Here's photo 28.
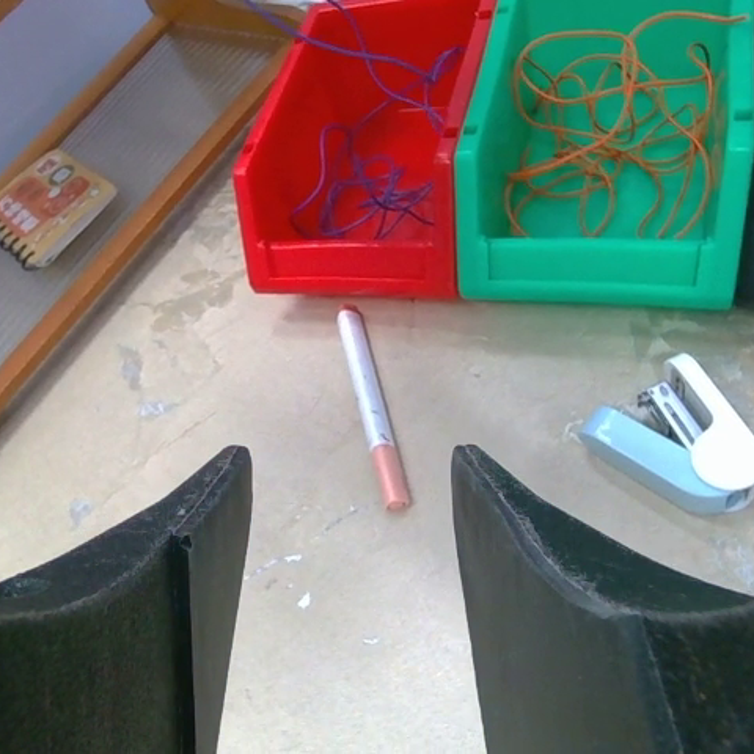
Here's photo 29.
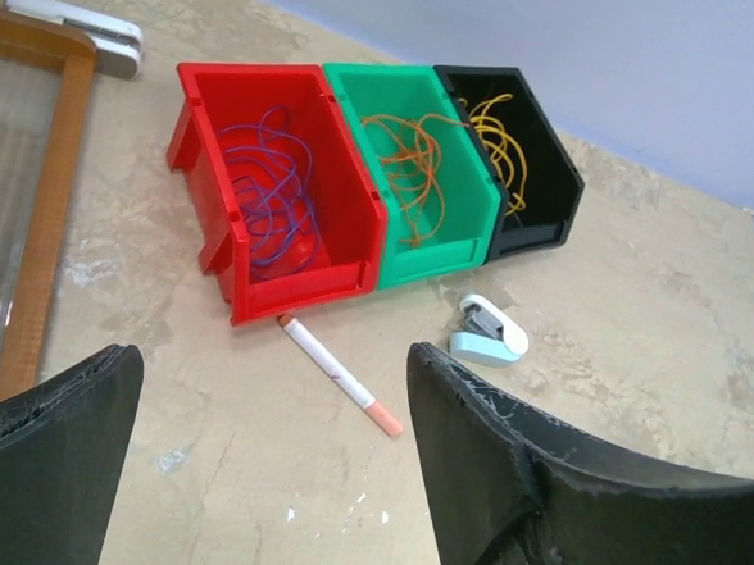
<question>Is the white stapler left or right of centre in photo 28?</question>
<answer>right</answer>
